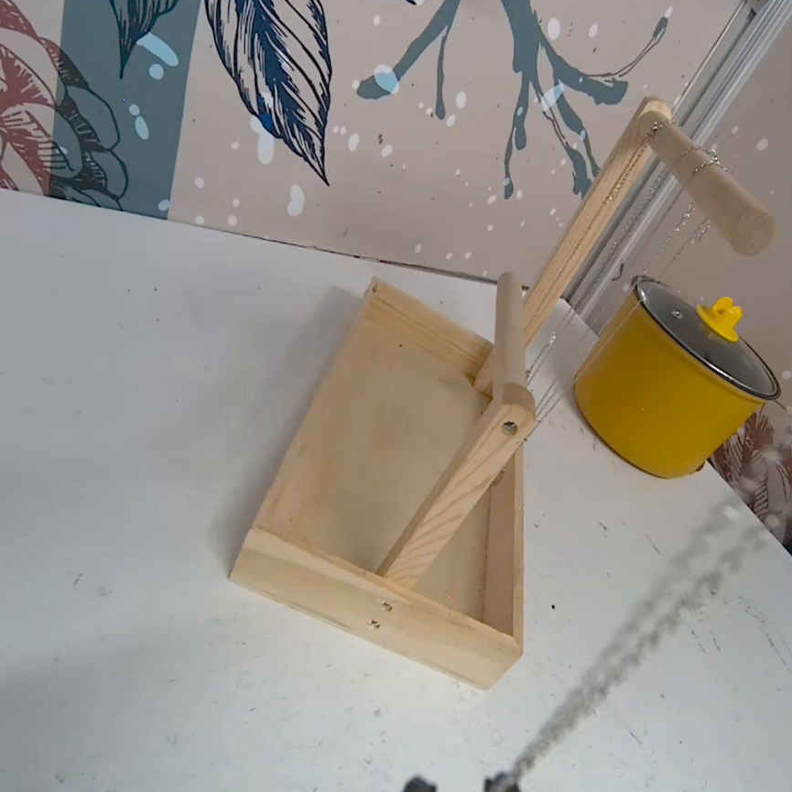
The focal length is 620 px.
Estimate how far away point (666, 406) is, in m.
0.567
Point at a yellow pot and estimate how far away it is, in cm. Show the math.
Location: (671, 379)
Edge pixels: (614, 314), (729, 436)
Apparent size = √((729 − 614)² + (436 − 314)²) = 168 px
Actual size ≈ 15.2 cm
Depth = focal length × actual size ÷ apparent size = 620 × 15.2 ÷ 168 = 56.1 cm
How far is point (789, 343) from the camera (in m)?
0.705
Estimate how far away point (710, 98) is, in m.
0.753
